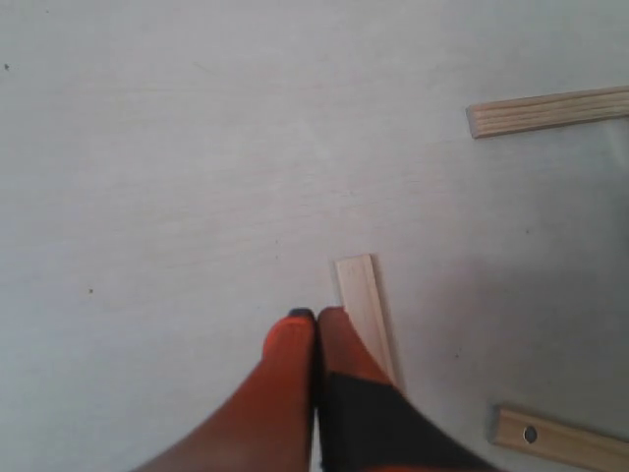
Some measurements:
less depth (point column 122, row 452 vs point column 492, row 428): point column 122, row 452
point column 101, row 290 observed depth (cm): 22.1
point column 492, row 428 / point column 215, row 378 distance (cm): 14.4
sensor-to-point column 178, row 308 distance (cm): 22.7
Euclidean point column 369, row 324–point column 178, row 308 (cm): 9.4
